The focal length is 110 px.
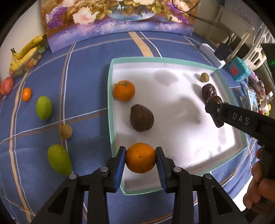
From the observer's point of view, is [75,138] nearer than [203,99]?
Yes

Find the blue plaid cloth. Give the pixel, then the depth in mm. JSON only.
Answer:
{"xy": [86, 68], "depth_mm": 198}

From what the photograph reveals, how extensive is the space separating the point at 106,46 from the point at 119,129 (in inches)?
9.41

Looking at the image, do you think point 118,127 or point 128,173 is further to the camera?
point 118,127

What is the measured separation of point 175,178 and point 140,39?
0.349 m

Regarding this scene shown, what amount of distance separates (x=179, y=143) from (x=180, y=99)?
8.8 centimetres

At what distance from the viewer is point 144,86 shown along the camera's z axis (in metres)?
0.195

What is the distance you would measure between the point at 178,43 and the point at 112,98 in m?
0.322

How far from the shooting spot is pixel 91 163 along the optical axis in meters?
0.144

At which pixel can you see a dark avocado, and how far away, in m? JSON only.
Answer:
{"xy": [141, 118], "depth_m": 0.144}

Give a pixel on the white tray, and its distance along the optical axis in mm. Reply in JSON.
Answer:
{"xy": [172, 59], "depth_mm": 198}

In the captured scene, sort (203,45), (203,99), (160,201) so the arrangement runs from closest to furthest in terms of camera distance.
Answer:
(160,201)
(203,99)
(203,45)

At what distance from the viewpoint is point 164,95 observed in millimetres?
193

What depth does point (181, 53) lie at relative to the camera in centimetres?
25.1

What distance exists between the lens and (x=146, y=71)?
208 mm

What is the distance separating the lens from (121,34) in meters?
0.263

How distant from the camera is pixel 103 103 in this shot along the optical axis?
0.178m

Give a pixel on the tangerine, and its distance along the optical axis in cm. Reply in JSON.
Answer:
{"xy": [123, 90], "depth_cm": 15.6}

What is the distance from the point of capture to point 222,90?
0.715ft

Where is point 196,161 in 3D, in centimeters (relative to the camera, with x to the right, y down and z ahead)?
(10.4, 7.2, 16.0)

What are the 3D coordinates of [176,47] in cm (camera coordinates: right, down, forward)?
(11.8, -23.2, 26.1)
